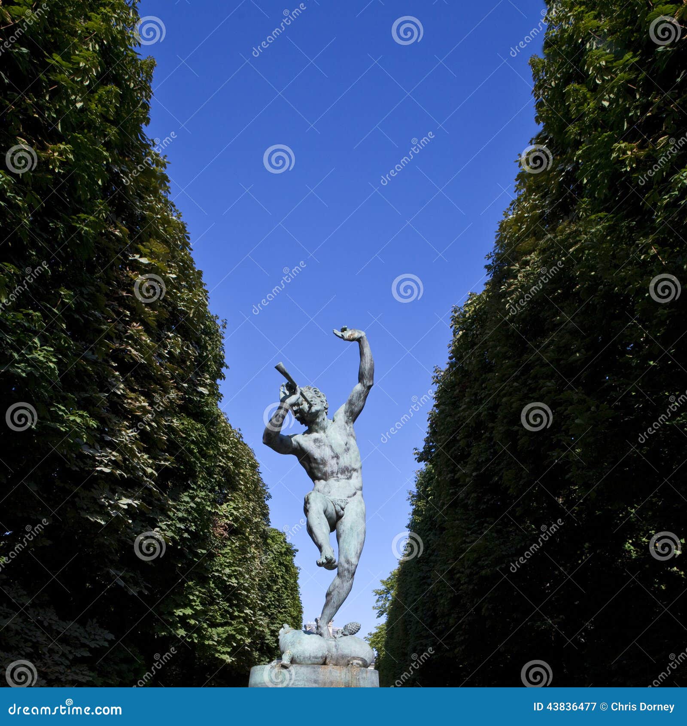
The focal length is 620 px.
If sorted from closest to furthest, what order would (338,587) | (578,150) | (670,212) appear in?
(338,587) → (670,212) → (578,150)

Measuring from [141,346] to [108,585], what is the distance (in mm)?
4928

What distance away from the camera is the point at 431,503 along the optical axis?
26.4 metres

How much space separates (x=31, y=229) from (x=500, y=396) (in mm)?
11473

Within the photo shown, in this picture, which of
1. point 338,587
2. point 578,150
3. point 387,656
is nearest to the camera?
point 338,587

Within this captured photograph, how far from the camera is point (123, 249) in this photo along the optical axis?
42.8 ft

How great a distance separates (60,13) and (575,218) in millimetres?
11133

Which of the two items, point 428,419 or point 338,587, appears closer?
point 338,587

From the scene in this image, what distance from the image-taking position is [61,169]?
9.54 m

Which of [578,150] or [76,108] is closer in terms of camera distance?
[76,108]

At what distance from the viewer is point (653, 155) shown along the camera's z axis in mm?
9266

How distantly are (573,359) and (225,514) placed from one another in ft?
47.1

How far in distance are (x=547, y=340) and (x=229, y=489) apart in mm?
16841

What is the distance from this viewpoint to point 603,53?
416 inches

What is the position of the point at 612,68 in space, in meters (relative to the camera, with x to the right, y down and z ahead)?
(4.47, -4.89, 10.34)

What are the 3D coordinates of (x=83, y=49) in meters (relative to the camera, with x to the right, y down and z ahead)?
(-4.21, -5.08, 10.06)

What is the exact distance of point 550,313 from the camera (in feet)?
47.3

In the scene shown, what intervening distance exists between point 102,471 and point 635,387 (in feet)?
30.4

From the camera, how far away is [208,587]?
18.8m

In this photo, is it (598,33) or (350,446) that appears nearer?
(350,446)

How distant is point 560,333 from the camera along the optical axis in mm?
13148

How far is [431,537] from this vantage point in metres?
27.5

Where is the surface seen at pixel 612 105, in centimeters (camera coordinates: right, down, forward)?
(451, -433, 1045)
